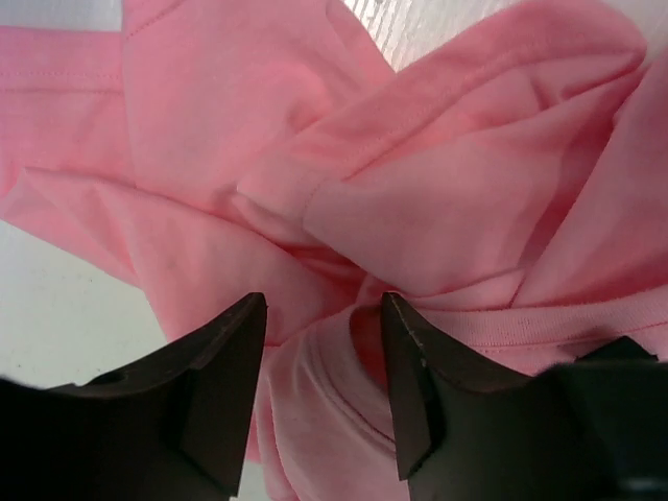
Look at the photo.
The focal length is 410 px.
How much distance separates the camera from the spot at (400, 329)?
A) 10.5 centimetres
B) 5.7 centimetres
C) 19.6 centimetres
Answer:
A) 10.5 centimetres
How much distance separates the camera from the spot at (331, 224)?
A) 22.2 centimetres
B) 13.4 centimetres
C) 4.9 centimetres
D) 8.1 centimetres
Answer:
B) 13.4 centimetres
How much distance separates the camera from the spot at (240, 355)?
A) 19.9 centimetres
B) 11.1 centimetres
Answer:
B) 11.1 centimetres
